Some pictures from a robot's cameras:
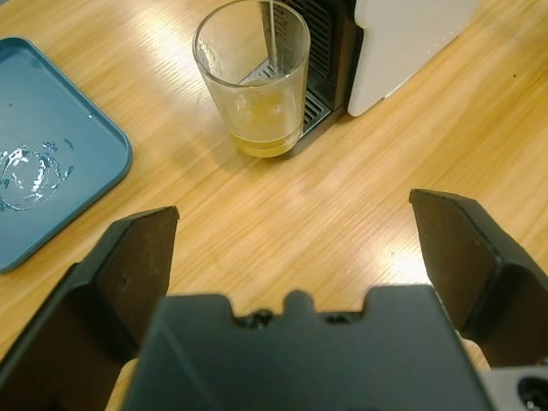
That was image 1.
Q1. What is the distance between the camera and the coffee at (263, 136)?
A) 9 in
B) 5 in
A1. A

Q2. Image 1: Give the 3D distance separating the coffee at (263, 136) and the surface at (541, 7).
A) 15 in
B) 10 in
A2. A

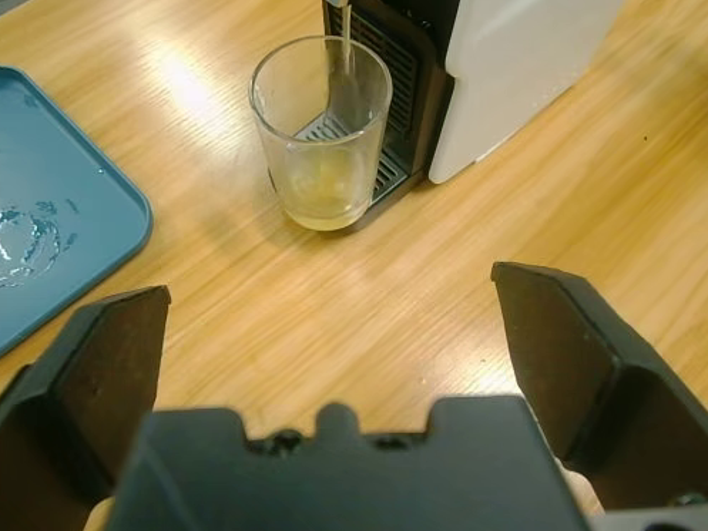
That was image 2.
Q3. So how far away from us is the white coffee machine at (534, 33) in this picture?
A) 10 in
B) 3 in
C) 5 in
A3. A

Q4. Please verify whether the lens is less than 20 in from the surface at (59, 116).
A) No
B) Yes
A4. B

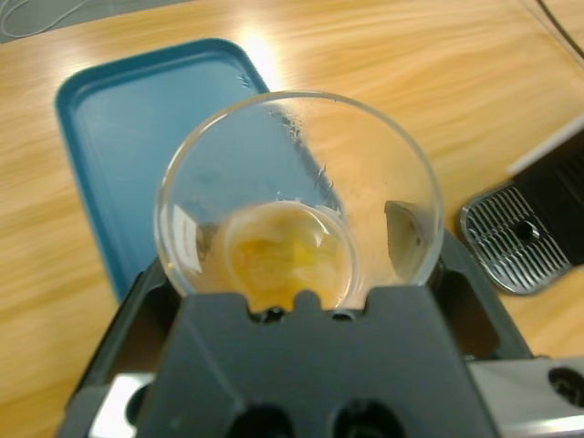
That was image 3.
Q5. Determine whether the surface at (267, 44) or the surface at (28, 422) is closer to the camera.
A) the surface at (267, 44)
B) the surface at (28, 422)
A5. B

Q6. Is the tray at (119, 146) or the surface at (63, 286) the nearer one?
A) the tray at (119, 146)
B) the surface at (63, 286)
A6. B

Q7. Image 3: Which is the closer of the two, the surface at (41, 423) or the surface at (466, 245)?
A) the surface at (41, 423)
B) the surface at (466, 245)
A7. A

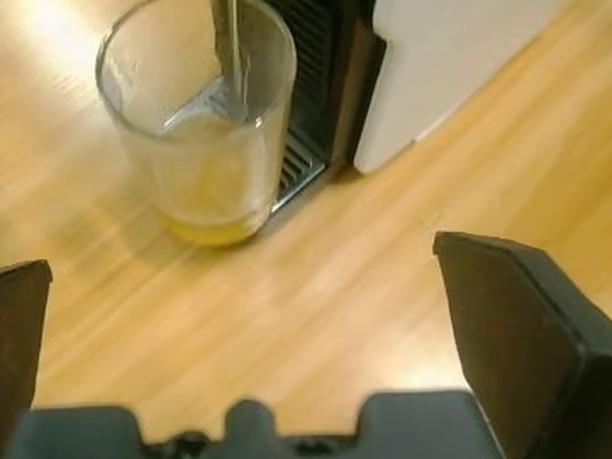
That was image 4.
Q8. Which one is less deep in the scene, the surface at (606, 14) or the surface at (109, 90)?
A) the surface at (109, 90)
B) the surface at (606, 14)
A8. A

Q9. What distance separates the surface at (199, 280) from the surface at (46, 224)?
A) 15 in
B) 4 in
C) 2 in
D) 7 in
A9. B

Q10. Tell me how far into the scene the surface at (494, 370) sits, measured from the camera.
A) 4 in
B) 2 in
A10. A

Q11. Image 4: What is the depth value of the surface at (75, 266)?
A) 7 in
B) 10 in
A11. B

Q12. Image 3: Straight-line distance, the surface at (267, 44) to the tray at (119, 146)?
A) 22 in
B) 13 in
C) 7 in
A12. C

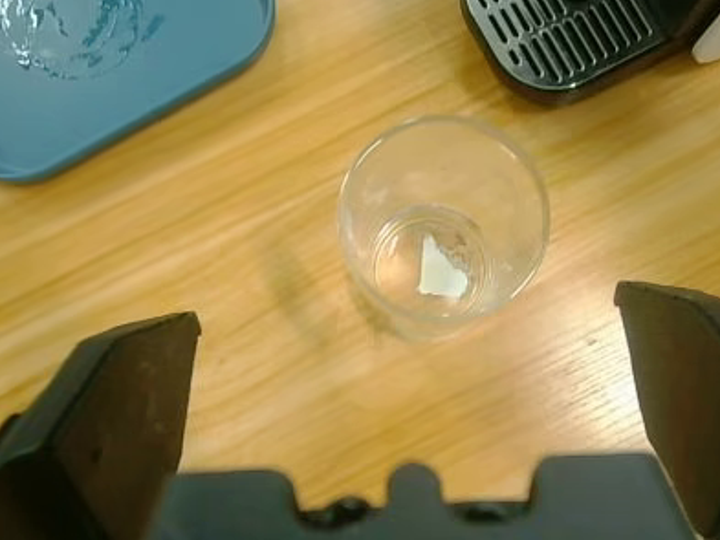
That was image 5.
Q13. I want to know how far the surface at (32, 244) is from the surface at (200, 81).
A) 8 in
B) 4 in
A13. B

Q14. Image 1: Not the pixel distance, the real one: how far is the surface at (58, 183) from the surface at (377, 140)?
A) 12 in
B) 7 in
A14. A

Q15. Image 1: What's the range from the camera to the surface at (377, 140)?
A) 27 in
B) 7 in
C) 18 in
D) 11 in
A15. D

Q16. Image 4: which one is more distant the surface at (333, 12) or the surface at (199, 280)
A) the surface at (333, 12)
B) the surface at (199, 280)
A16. B

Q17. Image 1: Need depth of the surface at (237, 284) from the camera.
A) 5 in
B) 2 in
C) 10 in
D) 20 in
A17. C

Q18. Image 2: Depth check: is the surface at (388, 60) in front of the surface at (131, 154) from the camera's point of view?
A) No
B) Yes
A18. B

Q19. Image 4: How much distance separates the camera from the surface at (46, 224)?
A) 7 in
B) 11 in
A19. B

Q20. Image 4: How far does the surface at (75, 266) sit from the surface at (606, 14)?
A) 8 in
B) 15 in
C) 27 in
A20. B

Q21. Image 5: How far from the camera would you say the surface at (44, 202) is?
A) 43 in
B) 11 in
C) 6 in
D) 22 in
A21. B

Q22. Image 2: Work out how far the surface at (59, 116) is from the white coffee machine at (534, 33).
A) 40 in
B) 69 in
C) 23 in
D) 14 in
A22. D

